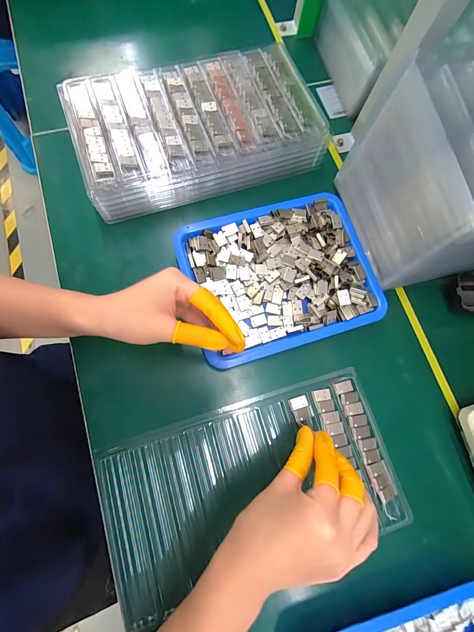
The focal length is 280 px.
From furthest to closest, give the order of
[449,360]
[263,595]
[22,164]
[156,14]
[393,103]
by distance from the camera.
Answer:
[22,164] → [156,14] → [449,360] → [393,103] → [263,595]

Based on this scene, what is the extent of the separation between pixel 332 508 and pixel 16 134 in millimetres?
1587

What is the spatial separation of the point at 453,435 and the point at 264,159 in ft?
1.292

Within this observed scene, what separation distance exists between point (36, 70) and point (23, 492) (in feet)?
1.834

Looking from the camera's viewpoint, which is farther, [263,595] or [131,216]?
[131,216]

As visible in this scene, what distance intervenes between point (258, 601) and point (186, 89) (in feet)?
1.690

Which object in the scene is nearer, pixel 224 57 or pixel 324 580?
pixel 324 580

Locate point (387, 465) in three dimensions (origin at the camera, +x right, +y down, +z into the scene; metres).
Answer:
(0.161, 0.160, 0.304)

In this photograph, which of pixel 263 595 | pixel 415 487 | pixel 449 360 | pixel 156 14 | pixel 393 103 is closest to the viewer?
pixel 263 595

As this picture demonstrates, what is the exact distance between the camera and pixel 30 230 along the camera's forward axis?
48.89 inches

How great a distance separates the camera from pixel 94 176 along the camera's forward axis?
310mm

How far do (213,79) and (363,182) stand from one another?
230 millimetres

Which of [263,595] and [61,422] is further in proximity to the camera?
[61,422]

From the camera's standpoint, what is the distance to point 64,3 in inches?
17.87

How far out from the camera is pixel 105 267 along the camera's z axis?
342 mm

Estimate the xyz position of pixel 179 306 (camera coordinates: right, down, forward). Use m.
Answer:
(-0.056, -0.009, 0.278)

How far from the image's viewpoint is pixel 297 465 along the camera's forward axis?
24.7 centimetres

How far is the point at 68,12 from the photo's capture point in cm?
45.0

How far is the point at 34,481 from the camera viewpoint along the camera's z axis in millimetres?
229

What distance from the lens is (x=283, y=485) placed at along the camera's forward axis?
0.767ft

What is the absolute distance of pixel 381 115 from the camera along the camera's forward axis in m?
0.289

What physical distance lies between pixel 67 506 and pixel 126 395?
110mm

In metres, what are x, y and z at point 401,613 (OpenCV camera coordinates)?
(0.148, 0.268, 0.256)
